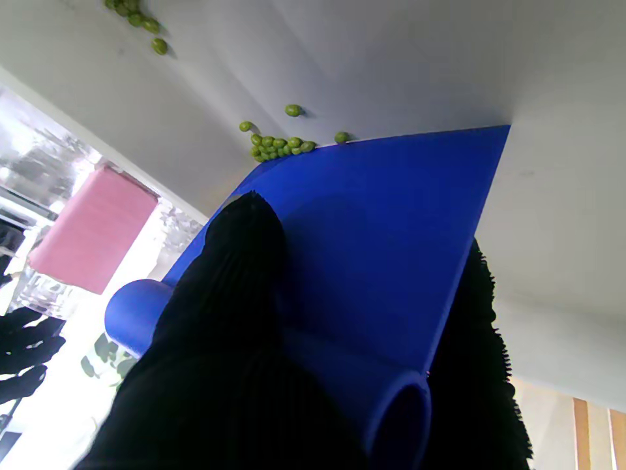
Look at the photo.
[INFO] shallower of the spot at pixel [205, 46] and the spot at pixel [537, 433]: spot at pixel [205, 46]
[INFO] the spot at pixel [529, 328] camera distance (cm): 21.4
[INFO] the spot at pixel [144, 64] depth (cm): 14.0
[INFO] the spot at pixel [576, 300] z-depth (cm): 18.0
